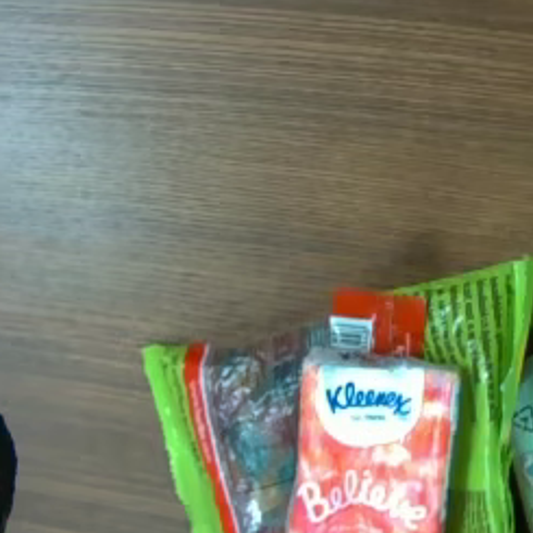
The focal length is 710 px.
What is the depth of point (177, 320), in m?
0.299
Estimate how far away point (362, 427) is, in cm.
22.3
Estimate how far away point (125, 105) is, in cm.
30.8
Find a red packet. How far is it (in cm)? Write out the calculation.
Position in the image: (366, 518)
Opposite edges: (299, 467), (446, 480)
Apparent size = sqrt((446 - 299)^2 + (480 - 467)^2) = 148 px
Actual size: about 4.7 cm
Distance = focal length * actual size / apparent size = 710 * 4.7 / 148 = 22.5 cm
